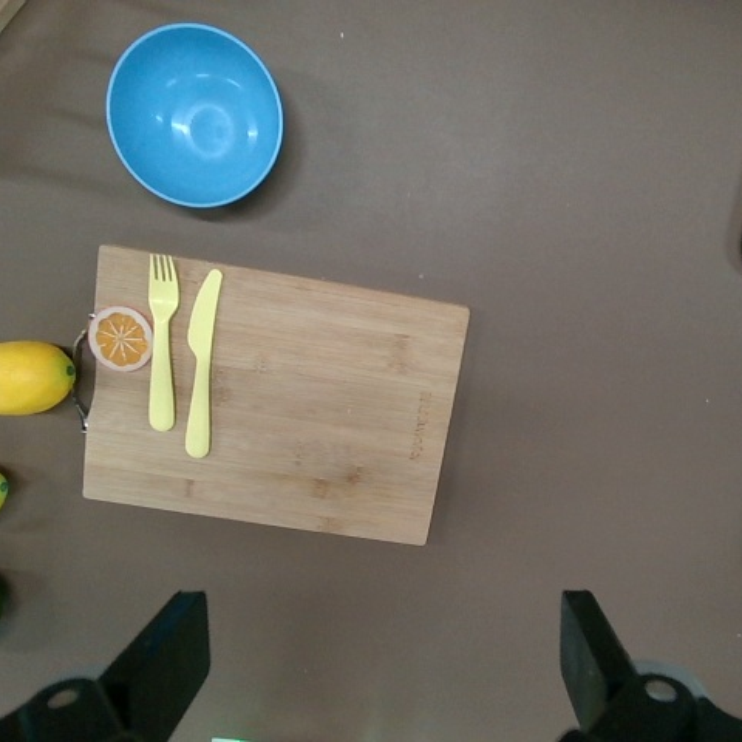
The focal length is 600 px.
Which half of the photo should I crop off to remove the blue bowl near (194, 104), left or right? left
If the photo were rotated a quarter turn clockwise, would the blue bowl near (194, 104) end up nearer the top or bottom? top
